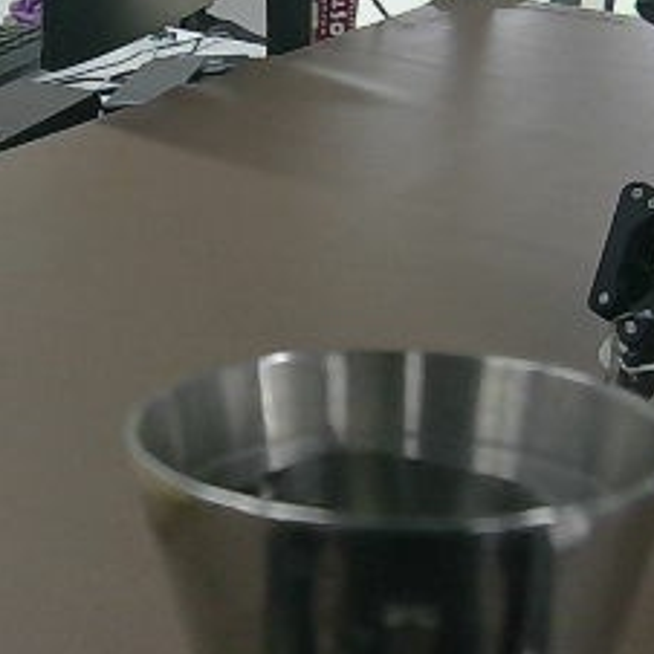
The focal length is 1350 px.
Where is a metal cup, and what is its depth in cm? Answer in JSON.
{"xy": [403, 539], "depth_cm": 9.8}
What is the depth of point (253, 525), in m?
0.102
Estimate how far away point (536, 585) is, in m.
0.101
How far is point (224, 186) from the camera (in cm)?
83.8
